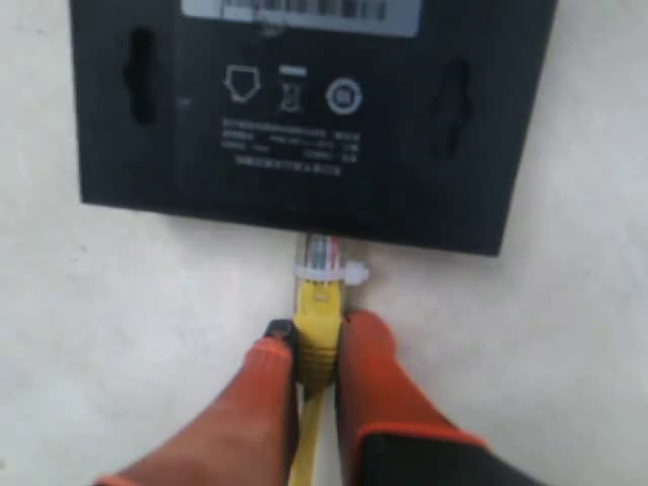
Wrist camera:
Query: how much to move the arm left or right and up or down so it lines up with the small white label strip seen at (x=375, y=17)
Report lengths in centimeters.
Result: right: 1.0, then up: 7.5
